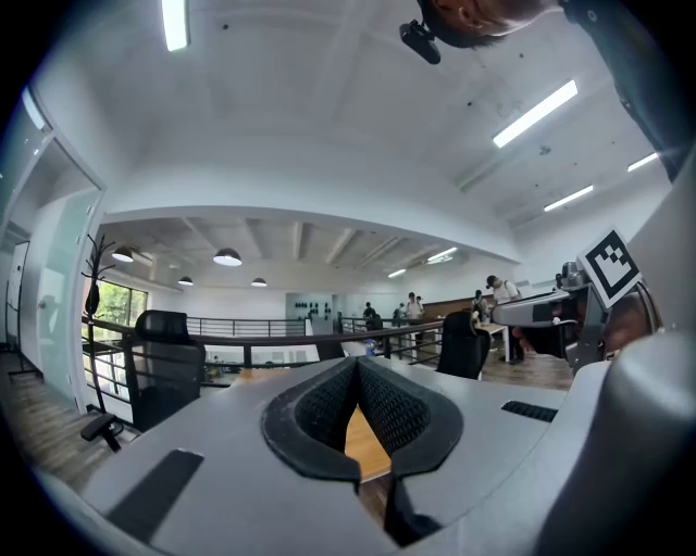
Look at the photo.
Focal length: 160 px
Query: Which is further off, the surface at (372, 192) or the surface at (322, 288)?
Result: The surface at (322, 288)
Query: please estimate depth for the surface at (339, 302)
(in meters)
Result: About 7.05 m
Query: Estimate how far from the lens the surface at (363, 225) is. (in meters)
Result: About 1.85 m
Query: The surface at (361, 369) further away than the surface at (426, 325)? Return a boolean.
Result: False
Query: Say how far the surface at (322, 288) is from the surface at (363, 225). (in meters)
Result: About 5.23 m
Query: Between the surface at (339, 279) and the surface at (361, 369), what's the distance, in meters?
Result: About 6.99 m
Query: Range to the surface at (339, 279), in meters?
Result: About 7.06 m
